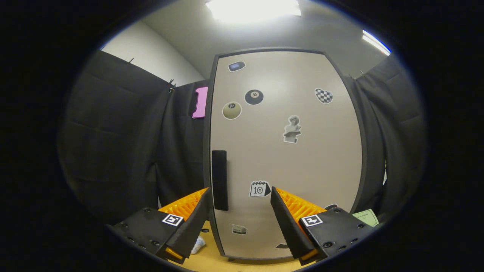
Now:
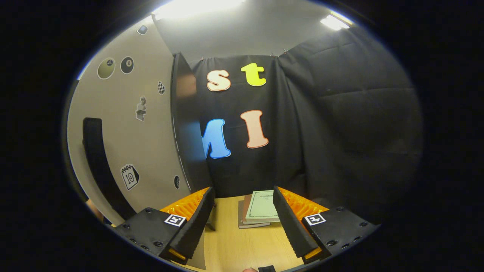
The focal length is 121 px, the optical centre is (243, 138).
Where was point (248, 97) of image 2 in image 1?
hidden
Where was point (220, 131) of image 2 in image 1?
hidden
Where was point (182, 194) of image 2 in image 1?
hidden
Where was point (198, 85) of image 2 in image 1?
hidden
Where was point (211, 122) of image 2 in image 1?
hidden
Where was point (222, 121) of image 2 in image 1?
hidden
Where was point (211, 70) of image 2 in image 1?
hidden
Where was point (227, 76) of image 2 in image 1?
hidden
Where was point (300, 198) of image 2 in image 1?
on the gripper
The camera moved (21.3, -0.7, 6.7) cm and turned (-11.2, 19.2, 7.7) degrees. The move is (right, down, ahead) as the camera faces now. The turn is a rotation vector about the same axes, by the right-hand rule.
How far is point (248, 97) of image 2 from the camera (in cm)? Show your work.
Match in image 1: hidden, so can't triangulate
Depth ~ 87.8 cm
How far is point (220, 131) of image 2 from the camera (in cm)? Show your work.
Match in image 1: hidden, so can't triangulate
Depth ~ 84.2 cm
